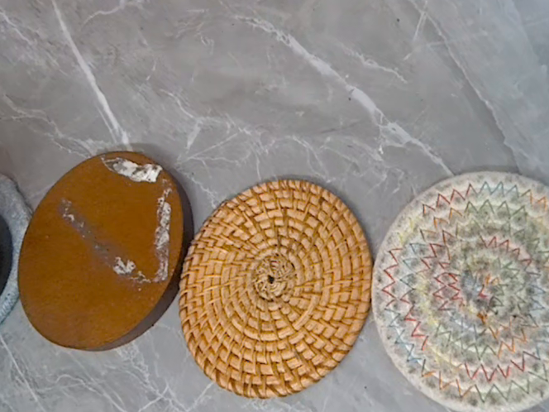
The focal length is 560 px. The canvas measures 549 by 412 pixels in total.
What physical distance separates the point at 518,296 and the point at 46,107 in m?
0.328

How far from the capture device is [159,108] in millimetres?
369

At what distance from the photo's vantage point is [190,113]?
0.357 meters

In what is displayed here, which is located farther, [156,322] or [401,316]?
[156,322]

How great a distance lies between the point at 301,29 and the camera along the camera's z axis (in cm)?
34.4

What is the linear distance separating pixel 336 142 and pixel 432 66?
66 mm

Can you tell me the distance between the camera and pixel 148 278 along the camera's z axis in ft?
1.039

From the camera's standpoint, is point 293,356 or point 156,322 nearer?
point 293,356

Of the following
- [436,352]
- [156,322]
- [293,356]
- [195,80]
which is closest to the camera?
[436,352]

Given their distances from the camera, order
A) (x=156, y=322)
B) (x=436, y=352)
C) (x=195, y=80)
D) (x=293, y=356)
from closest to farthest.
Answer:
1. (x=436, y=352)
2. (x=293, y=356)
3. (x=156, y=322)
4. (x=195, y=80)

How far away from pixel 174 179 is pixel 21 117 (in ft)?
0.477

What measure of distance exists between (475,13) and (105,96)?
0.784 ft

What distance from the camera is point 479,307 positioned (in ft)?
0.790

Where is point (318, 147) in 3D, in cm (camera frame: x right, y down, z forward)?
(2.7, -3.0, 31.2)

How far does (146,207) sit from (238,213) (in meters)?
0.055

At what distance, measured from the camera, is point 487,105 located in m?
0.277

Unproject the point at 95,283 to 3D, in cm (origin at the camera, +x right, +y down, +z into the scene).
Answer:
(-9.5, 4.1, 33.0)

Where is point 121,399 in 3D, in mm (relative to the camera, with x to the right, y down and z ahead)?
(-78, 97, 313)

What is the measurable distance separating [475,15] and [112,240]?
0.769 ft

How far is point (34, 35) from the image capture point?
44.1cm

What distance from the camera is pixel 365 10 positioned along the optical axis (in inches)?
12.93

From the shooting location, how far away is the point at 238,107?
0.344 meters
